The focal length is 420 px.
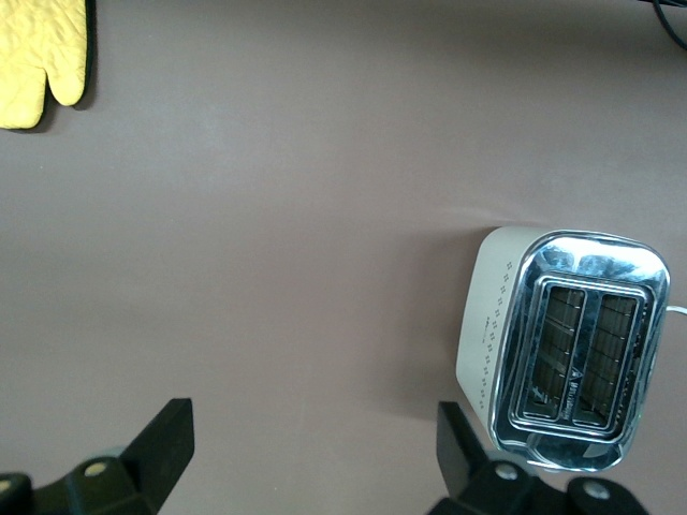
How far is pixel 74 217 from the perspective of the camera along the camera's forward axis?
0.597m

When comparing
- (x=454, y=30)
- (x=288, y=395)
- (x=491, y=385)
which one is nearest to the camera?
(x=491, y=385)

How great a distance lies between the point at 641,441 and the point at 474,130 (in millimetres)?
513

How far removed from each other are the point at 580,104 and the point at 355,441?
571mm

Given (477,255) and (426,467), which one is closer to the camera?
(477,255)

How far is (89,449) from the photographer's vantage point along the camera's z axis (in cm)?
63.2

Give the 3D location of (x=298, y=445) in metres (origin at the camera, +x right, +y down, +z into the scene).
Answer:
(-0.071, 0.280, 0.620)

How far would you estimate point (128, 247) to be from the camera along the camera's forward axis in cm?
59.8

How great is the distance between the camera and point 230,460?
62.7 cm

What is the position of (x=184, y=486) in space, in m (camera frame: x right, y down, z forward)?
(-0.250, 0.350, 0.634)

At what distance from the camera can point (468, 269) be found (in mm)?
584

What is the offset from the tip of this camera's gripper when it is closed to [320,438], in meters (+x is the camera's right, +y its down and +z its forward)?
(-0.028, 0.208, 0.454)

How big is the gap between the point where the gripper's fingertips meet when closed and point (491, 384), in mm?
325

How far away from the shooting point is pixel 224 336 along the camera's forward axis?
0.607m

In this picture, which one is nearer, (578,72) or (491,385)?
(491,385)

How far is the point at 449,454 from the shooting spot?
0.421 feet

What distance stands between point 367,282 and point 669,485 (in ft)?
1.756

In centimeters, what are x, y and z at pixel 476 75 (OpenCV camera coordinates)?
(17.5, -24.8, 55.8)

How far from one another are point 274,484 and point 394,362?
266 millimetres

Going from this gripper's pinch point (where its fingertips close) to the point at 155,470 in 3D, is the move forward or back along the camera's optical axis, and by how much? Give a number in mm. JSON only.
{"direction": "back", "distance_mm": 44}

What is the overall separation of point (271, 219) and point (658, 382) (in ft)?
1.977

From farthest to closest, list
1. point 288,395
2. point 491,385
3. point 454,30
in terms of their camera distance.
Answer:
point 288,395
point 454,30
point 491,385

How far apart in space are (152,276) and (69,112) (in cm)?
25.9

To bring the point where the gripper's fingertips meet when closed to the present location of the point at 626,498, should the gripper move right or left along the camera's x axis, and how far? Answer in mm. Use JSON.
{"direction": "right", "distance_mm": 74}

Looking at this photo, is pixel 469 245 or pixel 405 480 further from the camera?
pixel 405 480

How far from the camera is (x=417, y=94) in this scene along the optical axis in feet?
1.847

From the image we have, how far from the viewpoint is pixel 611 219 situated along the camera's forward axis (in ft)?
1.874
